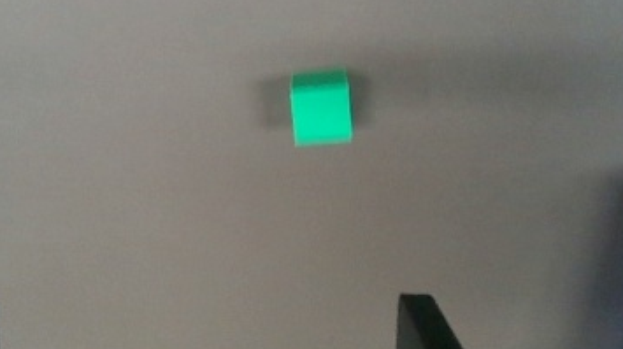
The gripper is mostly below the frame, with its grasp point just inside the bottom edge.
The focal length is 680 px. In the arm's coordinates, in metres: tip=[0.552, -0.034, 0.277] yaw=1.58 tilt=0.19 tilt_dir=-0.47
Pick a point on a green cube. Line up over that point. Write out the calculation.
Green cube: pixel (318, 100)
Going straight down, the gripper lands at: (262, 65)
Offset right in the picture: about 0.036 m
Offset up in the picture: about -0.016 m
Picture right, in the arm's axes = (cos(yaw), sin(yaw)) = (cos(1.58), sin(1.58)) = (-0.009, 1.000)
Picture up, in the arm's axes = (-sin(yaw), cos(yaw)) = (-1.000, -0.009)
Move = offset right * picture right + offset up * picture up = 0.036 * (-0.009, 1.000) + (-0.016) * (-1.000, -0.009) = (0.016, 0.036) m
Goal = tip + move = (0.552, -0.034) + (0.016, 0.036) = (0.568, 0.002) m
Distance to move = sqrt(0.016^2 + 0.036^2) = 0.039 m
Lined up before the move (within 0.02 m)? 0.039 >= 0.02, so no
